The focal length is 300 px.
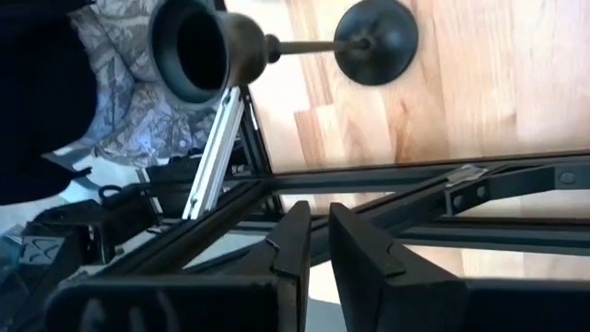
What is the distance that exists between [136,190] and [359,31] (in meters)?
0.378

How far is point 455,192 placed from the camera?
19.8cm

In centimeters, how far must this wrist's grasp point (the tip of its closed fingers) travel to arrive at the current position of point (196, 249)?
17.2

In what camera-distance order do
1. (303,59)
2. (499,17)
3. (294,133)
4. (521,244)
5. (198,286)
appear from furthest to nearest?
(294,133) → (303,59) → (521,244) → (499,17) → (198,286)

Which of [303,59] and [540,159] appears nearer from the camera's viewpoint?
[540,159]

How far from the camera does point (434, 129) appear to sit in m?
0.247

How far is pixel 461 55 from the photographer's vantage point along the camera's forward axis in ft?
0.721

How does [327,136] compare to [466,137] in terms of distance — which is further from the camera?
[327,136]

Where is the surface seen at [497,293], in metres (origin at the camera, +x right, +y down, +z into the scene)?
(0.023, 0.015, 0.034)

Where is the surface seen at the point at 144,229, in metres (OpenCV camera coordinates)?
(-0.224, 0.097, 0.444)

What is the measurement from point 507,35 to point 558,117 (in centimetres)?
6.7

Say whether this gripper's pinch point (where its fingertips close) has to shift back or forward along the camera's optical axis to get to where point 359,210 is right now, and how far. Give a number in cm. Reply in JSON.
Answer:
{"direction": "forward", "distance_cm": 9.2}

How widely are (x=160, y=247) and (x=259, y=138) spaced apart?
6.21 inches

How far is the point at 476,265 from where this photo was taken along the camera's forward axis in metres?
0.257

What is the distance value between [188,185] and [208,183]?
0.130m

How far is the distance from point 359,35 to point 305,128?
0.331 feet

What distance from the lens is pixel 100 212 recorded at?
0.390m

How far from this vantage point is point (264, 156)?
34.4 cm

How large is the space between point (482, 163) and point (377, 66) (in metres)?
0.112

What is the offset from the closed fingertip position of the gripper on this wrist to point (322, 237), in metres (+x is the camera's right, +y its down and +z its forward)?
(0.007, 0.026, 0.075)

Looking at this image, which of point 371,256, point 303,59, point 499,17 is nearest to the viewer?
point 371,256

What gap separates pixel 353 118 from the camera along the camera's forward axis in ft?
0.908

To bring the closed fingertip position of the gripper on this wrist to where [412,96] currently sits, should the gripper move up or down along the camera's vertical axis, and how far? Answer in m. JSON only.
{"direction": "up", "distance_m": 0.075}

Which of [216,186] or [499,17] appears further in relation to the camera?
[216,186]

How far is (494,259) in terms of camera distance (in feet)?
0.807

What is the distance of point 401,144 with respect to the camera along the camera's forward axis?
0.264 metres

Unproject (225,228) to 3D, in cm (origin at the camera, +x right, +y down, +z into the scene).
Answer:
(-6.3, 5.9, 27.5)
